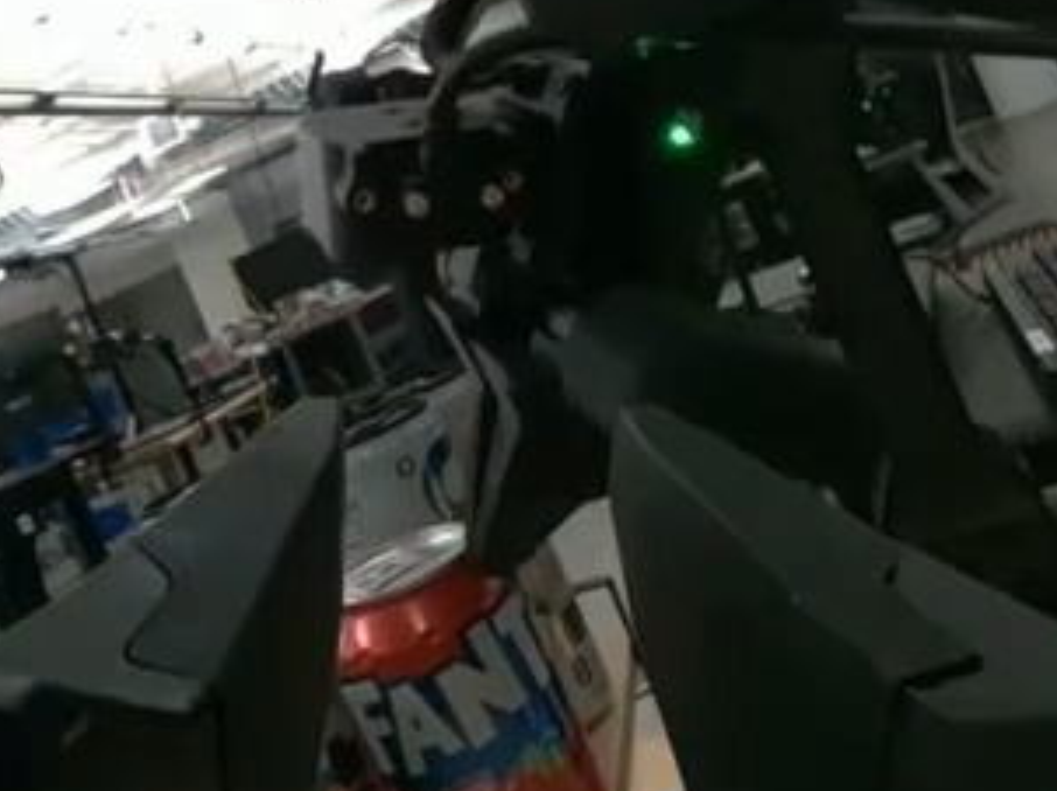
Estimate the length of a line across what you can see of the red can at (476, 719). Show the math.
Real span ≈ 5.9 cm
Edge pixels: (375, 766), (556, 683)
Span in pixels = √((556 - 375)² + (766 - 683)²) = 199 px
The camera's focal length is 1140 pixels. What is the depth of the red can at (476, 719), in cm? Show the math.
Depth = focal length × real span / span in pixels = 1140 × 5.9 / 199 = 33.8 cm
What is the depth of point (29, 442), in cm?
411.7
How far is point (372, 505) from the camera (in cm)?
39.4
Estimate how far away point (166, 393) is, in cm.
485.5
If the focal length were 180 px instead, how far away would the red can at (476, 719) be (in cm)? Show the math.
Depth = focal length × real span / span in pixels = 180 × 5.9 / 199 = 5.3 cm
